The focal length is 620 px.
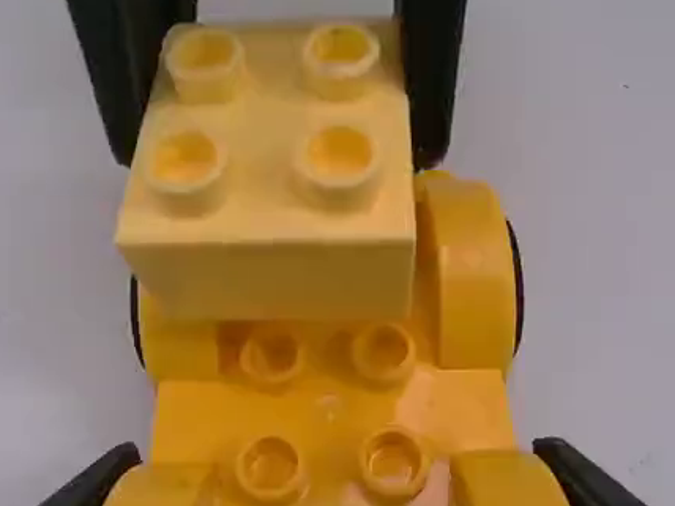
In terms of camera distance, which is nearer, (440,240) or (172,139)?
(172,139)

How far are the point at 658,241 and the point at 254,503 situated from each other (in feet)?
0.335

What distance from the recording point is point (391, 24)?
0.081 metres

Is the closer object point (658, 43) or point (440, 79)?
point (440, 79)

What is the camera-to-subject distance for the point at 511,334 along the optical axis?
0.093 meters

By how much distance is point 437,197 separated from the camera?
0.099m

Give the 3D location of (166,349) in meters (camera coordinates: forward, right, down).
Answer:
(0.091, -0.025, 0.014)

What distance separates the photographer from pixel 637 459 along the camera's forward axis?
0.347 ft

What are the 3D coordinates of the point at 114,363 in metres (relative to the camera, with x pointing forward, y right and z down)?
(0.117, -0.042, 0.021)

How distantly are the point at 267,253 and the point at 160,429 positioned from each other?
3.6 centimetres

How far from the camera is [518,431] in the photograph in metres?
0.109

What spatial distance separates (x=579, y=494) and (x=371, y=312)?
3.4cm

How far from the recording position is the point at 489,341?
9.3 centimetres

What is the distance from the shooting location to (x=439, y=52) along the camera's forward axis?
7.2cm

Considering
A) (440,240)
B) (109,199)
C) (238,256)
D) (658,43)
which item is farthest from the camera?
(658,43)

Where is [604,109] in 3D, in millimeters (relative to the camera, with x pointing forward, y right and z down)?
(157, 68, -37)

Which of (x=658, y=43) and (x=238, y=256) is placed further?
(x=658, y=43)

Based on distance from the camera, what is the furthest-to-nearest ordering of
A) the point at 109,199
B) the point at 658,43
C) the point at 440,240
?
the point at 658,43
the point at 109,199
the point at 440,240

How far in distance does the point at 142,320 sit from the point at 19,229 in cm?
6.2

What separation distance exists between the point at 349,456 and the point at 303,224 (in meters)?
0.036

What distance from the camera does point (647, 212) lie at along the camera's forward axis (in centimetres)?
13.8

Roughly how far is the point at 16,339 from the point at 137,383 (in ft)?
0.089

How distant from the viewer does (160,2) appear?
8.2 centimetres
